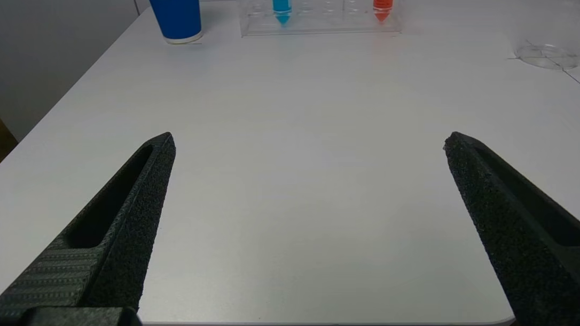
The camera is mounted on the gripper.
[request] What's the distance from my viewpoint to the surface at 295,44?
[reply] 19.3 inches
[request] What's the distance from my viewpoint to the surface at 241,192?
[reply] 11.1 inches
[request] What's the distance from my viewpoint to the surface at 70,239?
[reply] 3.0 inches
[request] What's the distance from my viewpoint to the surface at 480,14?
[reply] 21.8 inches
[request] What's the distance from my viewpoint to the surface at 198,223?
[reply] 10.2 inches
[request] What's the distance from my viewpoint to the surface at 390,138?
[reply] 12.8 inches
